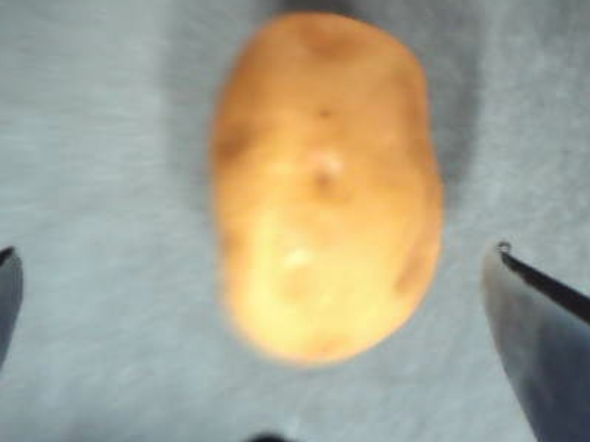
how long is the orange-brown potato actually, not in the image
9.1 cm
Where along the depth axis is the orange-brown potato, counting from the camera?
15.3 cm
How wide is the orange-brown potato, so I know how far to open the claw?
5.8 cm
